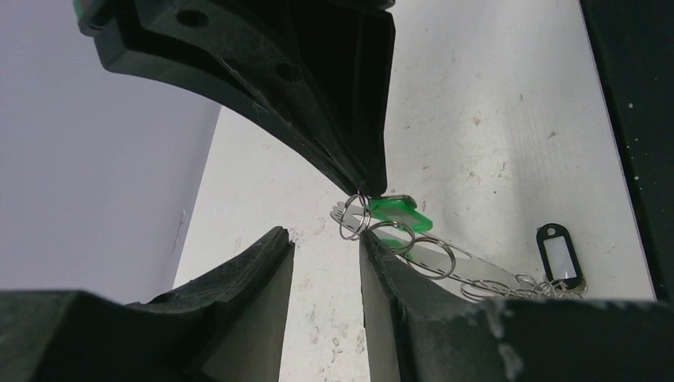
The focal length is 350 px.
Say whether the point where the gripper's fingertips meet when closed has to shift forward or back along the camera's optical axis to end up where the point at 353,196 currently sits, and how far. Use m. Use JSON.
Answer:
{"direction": "forward", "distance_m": 0.019}

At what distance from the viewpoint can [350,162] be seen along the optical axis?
145 mm

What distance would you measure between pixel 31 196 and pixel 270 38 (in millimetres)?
677

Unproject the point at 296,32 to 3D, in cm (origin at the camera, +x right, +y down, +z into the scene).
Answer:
(-1.3, -5.6, 11.7)

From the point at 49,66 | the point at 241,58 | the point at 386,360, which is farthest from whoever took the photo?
the point at 49,66

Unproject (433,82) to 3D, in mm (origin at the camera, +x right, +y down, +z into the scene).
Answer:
(112, -128, 389)

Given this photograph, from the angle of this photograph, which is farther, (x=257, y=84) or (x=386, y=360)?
(x=257, y=84)

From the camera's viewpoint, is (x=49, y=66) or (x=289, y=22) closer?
(x=289, y=22)

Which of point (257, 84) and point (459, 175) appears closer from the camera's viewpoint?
point (257, 84)

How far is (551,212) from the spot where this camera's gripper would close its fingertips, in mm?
204

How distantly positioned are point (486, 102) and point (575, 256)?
165 mm

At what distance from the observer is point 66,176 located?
0.606m

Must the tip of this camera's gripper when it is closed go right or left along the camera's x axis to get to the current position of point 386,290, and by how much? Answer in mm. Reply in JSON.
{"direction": "right", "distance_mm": 17}

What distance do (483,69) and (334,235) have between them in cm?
24.1

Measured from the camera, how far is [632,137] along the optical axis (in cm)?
24.2

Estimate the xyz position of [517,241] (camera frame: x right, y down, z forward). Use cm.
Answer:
(14.4, 3.6, 27.0)

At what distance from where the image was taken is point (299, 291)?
421mm

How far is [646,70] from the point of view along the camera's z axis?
250 millimetres

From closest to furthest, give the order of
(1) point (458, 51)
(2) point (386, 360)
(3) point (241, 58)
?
(2) point (386, 360), (3) point (241, 58), (1) point (458, 51)

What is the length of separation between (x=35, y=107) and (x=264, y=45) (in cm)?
70.8

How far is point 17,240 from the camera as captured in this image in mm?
541

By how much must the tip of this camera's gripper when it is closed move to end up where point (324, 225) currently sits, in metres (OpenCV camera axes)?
(-0.008, 0.021, 0.282)

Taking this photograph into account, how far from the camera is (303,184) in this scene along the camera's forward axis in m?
0.494

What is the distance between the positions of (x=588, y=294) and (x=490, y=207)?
95mm

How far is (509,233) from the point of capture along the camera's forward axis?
0.910 ft

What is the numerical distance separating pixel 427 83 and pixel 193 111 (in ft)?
2.037

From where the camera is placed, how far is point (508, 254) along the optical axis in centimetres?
27.2
